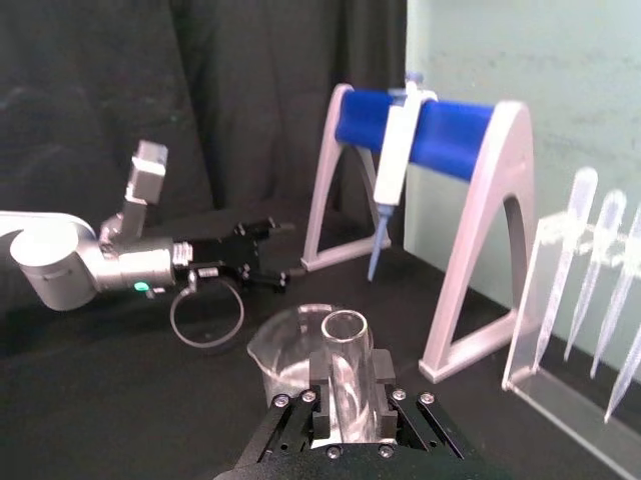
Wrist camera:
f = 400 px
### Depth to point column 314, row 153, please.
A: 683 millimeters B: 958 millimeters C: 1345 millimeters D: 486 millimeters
B

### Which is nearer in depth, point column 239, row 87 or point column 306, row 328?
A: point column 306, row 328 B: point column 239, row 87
A

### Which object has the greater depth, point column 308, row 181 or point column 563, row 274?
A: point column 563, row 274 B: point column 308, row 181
B

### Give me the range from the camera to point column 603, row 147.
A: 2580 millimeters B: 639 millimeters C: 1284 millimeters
B

